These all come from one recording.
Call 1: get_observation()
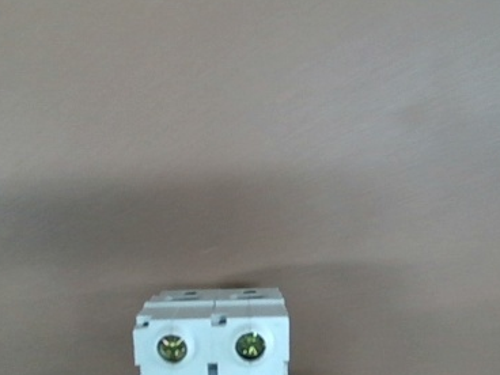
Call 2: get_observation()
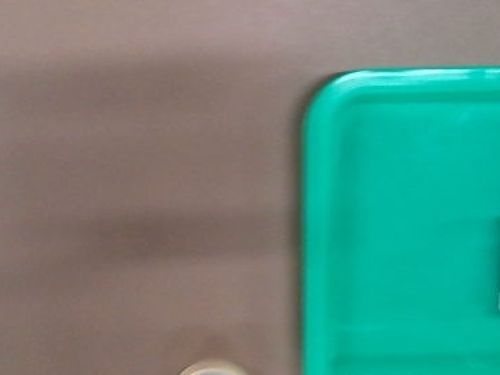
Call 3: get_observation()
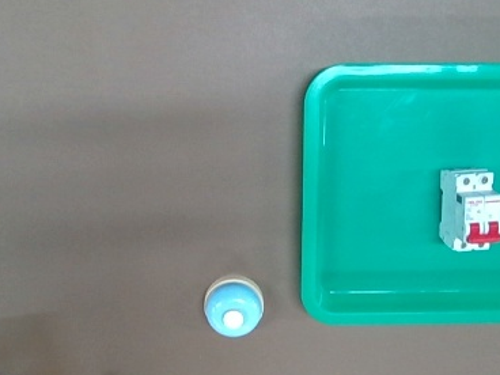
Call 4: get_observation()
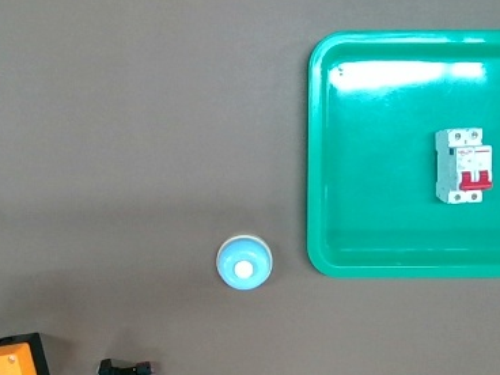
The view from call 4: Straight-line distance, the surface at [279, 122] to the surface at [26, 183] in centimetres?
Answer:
30
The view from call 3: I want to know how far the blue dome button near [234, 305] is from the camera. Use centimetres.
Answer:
53
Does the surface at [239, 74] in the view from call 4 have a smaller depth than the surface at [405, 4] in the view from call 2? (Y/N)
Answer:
N.
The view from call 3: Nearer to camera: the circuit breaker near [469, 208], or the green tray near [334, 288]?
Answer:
circuit breaker
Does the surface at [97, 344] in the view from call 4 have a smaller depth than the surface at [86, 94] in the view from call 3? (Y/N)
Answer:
N.
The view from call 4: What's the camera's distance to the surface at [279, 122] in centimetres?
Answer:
59
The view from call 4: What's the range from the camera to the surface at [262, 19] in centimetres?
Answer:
58
